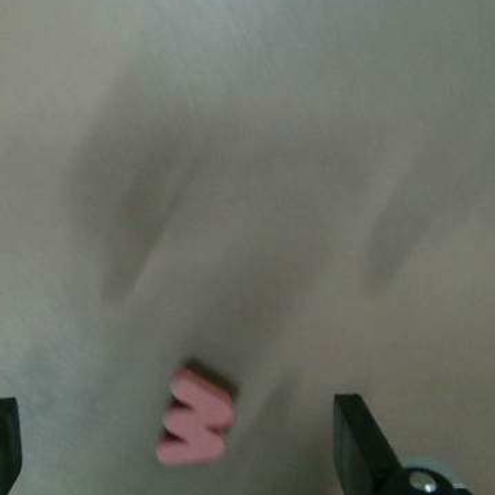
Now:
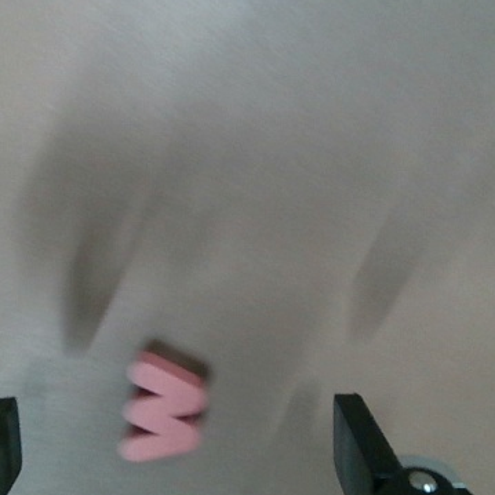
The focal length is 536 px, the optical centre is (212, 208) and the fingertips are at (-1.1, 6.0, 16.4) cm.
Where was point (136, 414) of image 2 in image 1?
[172, 423]
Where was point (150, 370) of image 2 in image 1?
[188, 386]
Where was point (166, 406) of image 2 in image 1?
[199, 419]
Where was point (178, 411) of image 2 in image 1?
[210, 423]
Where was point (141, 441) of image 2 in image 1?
[174, 448]
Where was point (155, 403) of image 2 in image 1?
[190, 416]
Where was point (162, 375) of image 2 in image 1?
[197, 392]
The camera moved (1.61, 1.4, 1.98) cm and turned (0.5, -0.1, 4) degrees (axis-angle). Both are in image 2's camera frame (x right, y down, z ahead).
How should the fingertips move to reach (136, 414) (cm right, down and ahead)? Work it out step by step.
Same point in image 1: (172, 423)
Lens distortion: small
With the camera's turn undone = (172, 423) rotated by (-0.5, 0.1, -4) degrees = (188, 431)
Shift in x = 188 - 136 = 52 px
Pixels from centre = 188 - 212 = -24 px
Depth = (focal length · move right - pixels from centre · move ahead) / shift = (536 · 1.61 - (-24) · 1.98) / 52 = (862.96 - (-47.52)) / 52 = 910.48 / 52 = 17.5 cm
Right of the camera = (x - centre x) · depth / focal length = (136 - 212) · 17.5 / 536 = -2.5 cm
Down from the camera = (y - centre y) · depth / focal length = (414 - 208) · 17.5 / 536 = 6.7 cm
Offset = (right, down, depth) - fingertips = (-2.5, 6.7, 17.5) - (-1.1, 6.0, 16.4) = (-1.4, 0.7, 1.1) cm
Between the fingers? maybe
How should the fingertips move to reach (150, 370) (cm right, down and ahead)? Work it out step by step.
Same point in image 1: (188, 386)
Lens distortion: small
With the camera's turn undone = (188, 386) rotated by (-0.5, 0.1, -4) degrees = (202, 392)
Shift in x = 202 - 150 = 52 px
Pixels from centre = 202 - 212 = -10 px
Depth = (focal length · move right - pixels from centre · move ahead) / shift = (536 · 1.61 - (-10) · 1.98) / 52 = (862.96 - (-19.8)) / 52 = 882.76 / 52 = 17.0 cm
Right of the camera = (x - centre x) · depth / focal length = (150 - 212) · 17.0 / 536 = -2.0 cm
Down from the camera = (y - centre y) · depth / focal length = (370 - 208) · 17.0 / 536 = 5.1 cm
Offset = (right, down, depth) - fingertips = (-2.0, 5.1, 17.0) - (-1.1, 6.0, 16.4) = (-0.9, -0.9, 0.6) cm
Between the fingers? maybe
